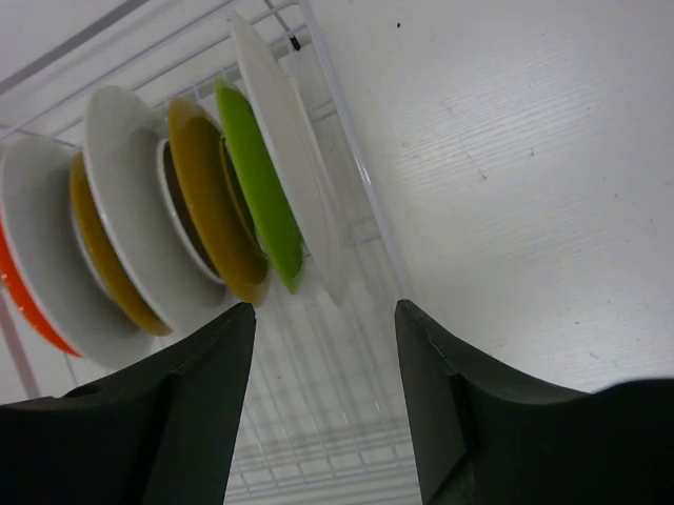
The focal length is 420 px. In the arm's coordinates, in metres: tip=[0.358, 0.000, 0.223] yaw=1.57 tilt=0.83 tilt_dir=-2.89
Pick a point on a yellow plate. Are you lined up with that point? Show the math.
Yellow plate: at (118, 283)
Going straight down, the gripper lands at: (399, 260)
Offset right in the picture ≈ -0.146 m
Offset up in the picture ≈ -0.003 m
Picture right, in the arm's axes = (cos(yaw), sin(yaw)) = (cos(1.57), sin(1.57)) = (0.001, 1.000)
Picture up, in the arm's axes = (-sin(yaw), cos(yaw)) = (-1.000, 0.001)
Move = offset right × picture right + offset up × picture up = -0.146 × (0.001, 1.000) + (-0.003) × (-1.000, 0.001) = (0.003, -0.146) m
New position = tip + move = (0.358, 0.000) + (0.003, -0.146) = (0.361, -0.146) m
Length of the move = √(0.003² + (-0.146)²) = 0.146 m
Lined up (within 0.02 m)? 0.146 ≥ 0.02, so no
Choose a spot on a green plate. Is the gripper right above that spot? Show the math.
Green plate: at (279, 234)
Going straight down, the gripper lands at: (399, 260)
Offset right in the picture ≈ -0.049 m
Offset up in the picture ≈ 0.025 m
Picture right, in the arm's axes = (cos(yaw), sin(yaw)) = (cos(1.57), sin(1.57)) = (0.001, 1.000)
Picture up, in the arm's axes = (-sin(yaw), cos(yaw)) = (-1.000, 0.001)
Move = offset right × picture right + offset up × picture up = -0.049 × (0.001, 1.000) + 0.025 × (-1.000, 0.001) = (-0.025, -0.049) m
New position = tip + move = (0.358, 0.000) + (-0.025, -0.049) = (0.333, -0.049) m
Length of the move = √((-0.025)² + (-0.049)²) = 0.055 m
Lined up (within 0.02 m)? 0.055 ≥ 0.02, so no
